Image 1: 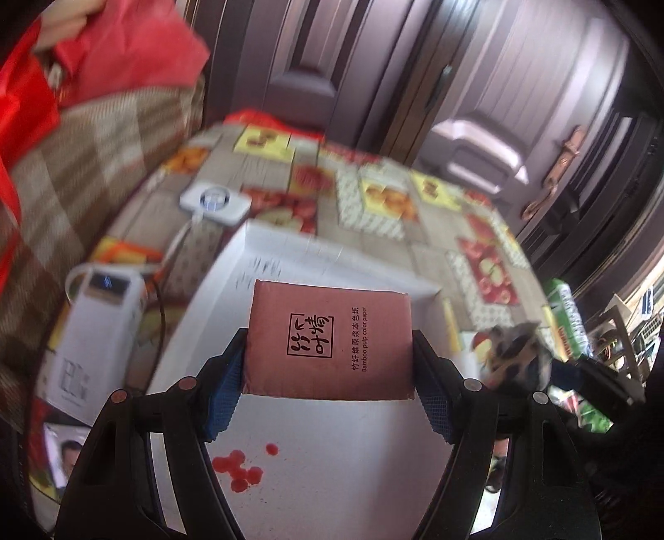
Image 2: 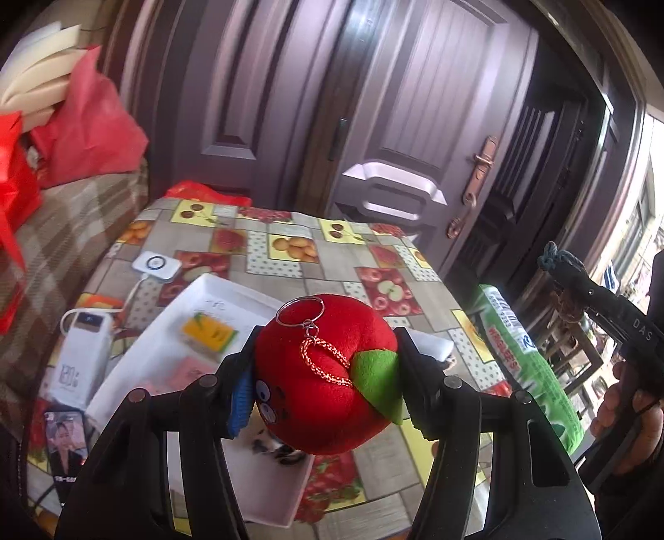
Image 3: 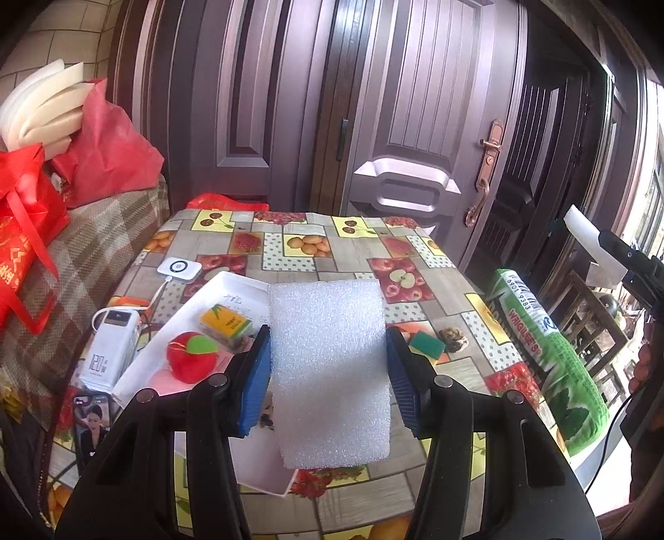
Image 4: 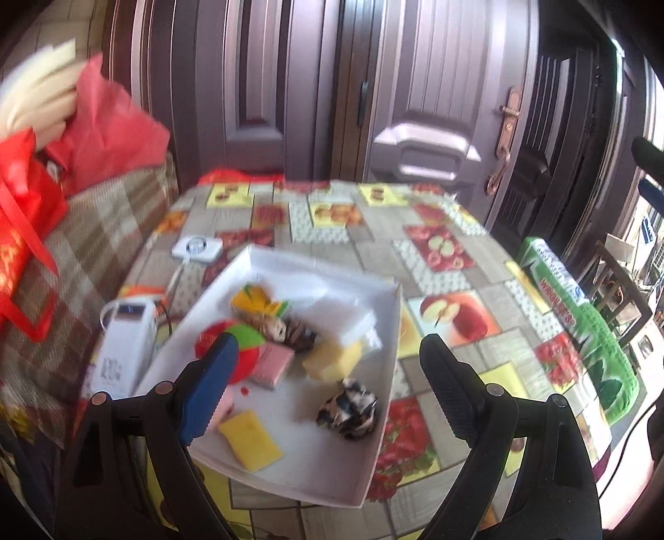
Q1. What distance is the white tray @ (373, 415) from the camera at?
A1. 23.2 cm

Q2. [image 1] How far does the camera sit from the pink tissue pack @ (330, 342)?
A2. 9.8 cm

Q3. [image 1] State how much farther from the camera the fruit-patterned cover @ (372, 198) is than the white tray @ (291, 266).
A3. 15.9 cm

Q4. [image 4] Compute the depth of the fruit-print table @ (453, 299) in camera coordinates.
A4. 41.3 cm

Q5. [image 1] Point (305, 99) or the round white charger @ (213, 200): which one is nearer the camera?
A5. the round white charger @ (213, 200)

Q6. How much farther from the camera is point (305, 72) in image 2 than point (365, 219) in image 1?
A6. 25.2 cm

